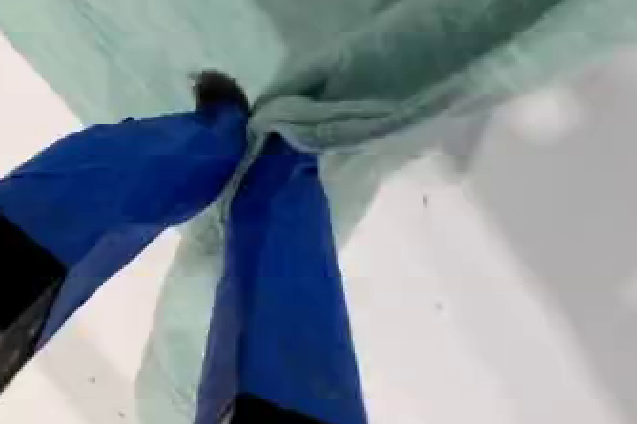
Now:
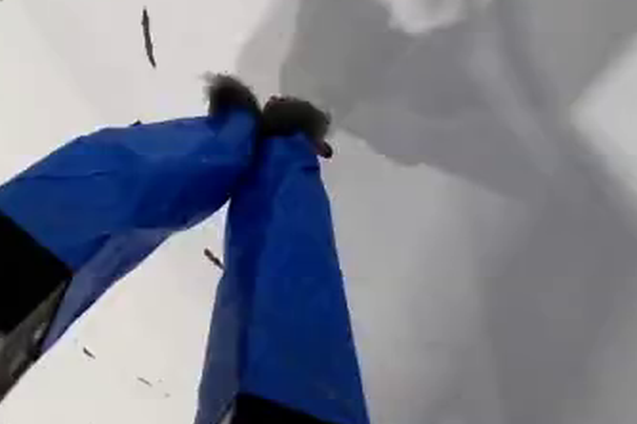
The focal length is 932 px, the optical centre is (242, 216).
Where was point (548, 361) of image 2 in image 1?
out of view
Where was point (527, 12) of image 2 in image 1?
out of view
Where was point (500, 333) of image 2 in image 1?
out of view
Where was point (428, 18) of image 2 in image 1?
out of view
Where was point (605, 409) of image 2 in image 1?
out of view
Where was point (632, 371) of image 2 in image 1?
out of view
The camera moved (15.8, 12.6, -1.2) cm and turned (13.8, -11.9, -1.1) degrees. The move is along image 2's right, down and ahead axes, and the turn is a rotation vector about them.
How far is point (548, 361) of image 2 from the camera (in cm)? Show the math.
In image 1: out of view, so can't triangulate
Depth by eye ≈ 15.8 cm
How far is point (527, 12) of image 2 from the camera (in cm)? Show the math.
In image 1: out of view, so can't triangulate
Depth by eye ≈ 13.9 cm
